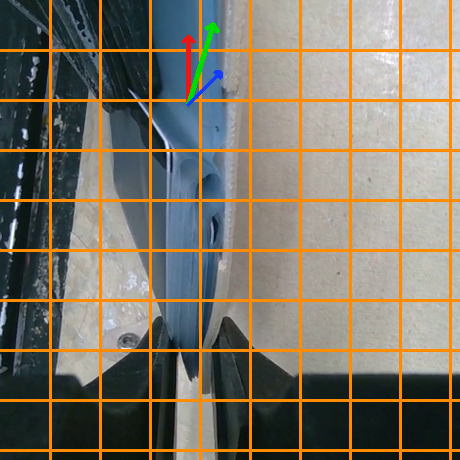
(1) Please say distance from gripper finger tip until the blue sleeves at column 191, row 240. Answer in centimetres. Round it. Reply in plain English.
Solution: 6 cm away.
